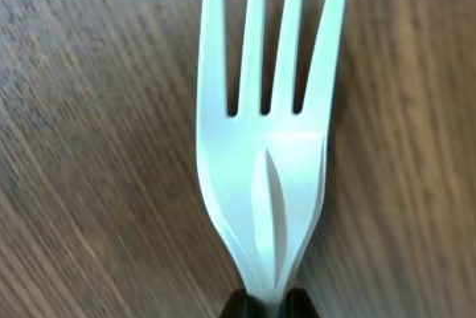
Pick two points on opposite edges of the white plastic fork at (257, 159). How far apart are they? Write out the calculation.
Physical size: about 2.6 cm
Endpoints: (197, 152), (324, 167)
Size in the image = sqrt((324 - 197)^2 + (167 - 152)^2) = 128 px
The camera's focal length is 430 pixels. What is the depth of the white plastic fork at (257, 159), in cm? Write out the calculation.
Depth = focal length * physical size / size in the image = 430 * 2.6 / 128 = 8.7 cm
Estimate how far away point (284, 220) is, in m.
0.088
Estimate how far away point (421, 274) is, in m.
0.108
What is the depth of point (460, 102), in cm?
9.7
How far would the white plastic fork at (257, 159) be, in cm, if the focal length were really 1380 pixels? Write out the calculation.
Depth = focal length * physical size / size in the image = 1380 * 2.6 / 128 = 28.0 cm
